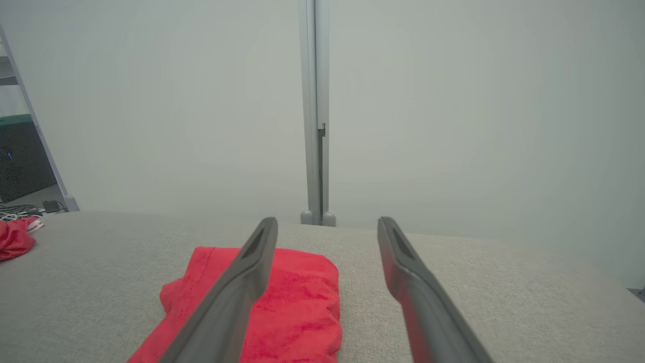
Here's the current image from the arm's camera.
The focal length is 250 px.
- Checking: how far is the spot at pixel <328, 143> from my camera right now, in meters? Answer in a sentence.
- The spot at pixel <328, 143> appears at a camera distance of 0.671 meters.
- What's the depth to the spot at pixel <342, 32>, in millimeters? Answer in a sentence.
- The camera sees the spot at pixel <342, 32> at a depth of 564 millimeters.
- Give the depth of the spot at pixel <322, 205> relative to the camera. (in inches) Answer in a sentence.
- The camera is separated from the spot at pixel <322, 205> by 30.2 inches.
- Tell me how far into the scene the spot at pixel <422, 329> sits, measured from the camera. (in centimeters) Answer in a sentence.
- The spot at pixel <422, 329> lies at roughly 6.5 centimeters from the camera.
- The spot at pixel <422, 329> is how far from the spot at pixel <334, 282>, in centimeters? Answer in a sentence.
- The direct distance between the spot at pixel <334, 282> and the spot at pixel <422, 329> works out to 18.4 centimeters.
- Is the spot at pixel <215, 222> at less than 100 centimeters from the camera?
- yes
